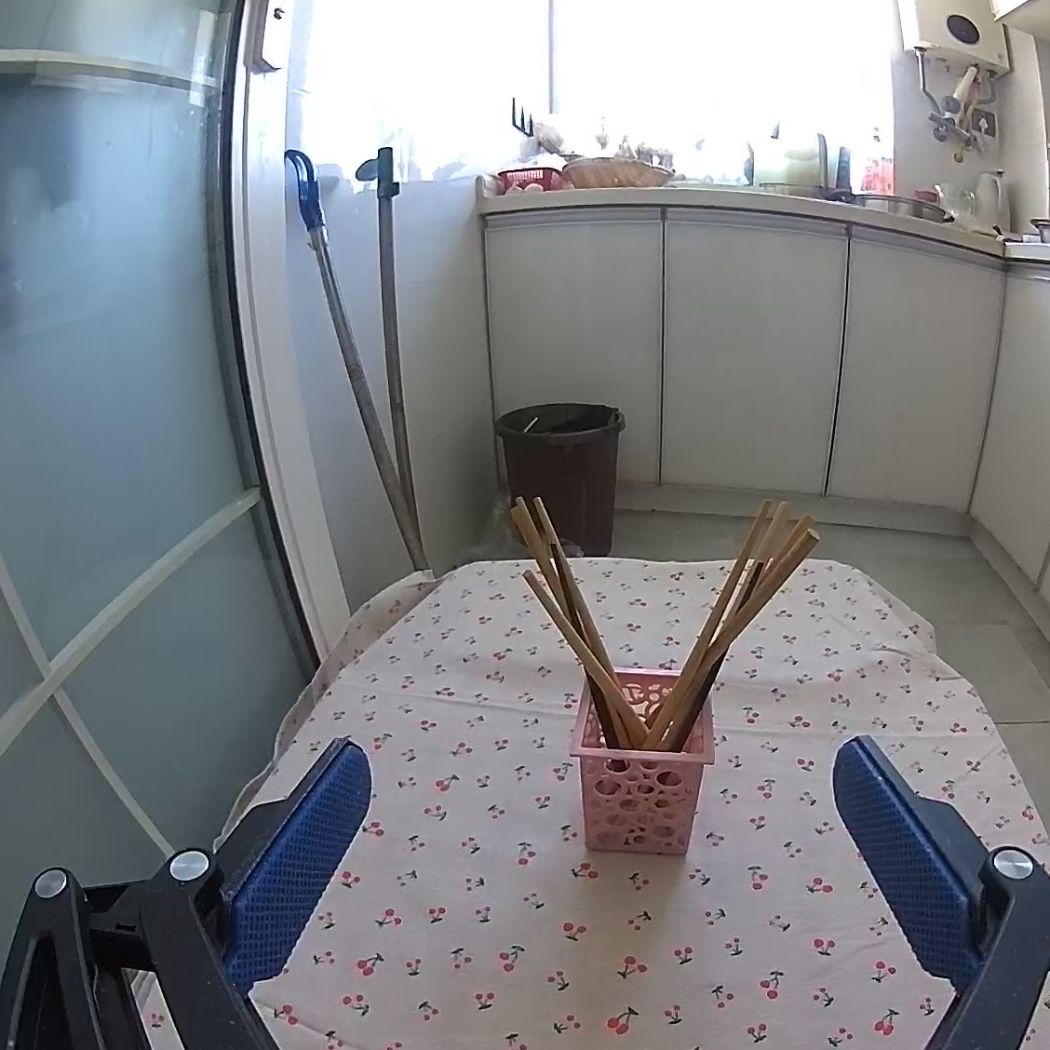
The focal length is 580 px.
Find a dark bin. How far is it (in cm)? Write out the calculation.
Location: (561, 472)
Endpoints: (505, 470), (615, 482)
Span in pixels = √((615 − 505)² + (482 − 470)²) = 111 px
Actual span ≈ 22.2 cm
Distance = focal length × actual span ÷ span in pixels = 580 × 22.2 ÷ 111 = 116.0 cm
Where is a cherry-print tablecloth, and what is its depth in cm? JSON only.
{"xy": [512, 957], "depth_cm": 28.2}
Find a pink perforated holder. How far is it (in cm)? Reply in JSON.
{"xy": [645, 782], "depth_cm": 30.9}
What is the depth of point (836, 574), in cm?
63.4
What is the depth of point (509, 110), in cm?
109.8
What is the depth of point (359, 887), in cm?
31.5
